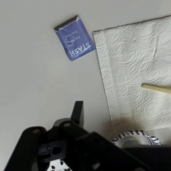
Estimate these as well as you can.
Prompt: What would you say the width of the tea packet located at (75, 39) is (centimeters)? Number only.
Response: 6.1

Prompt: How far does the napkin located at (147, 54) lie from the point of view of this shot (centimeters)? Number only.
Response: 39.1

